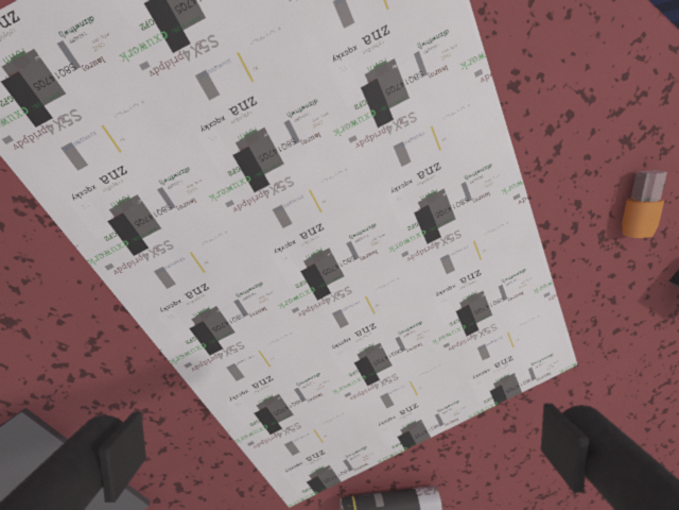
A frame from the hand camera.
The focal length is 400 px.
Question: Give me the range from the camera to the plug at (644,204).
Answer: 21.0 cm

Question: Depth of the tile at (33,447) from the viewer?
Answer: 21.7 cm

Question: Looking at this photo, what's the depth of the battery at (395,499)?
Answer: 26.0 cm

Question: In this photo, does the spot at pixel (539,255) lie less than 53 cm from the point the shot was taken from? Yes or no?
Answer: yes

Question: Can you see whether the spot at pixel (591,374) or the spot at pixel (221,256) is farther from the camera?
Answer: the spot at pixel (591,374)

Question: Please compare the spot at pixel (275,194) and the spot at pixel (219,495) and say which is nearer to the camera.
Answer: the spot at pixel (275,194)

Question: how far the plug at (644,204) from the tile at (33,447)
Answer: 35.2 cm

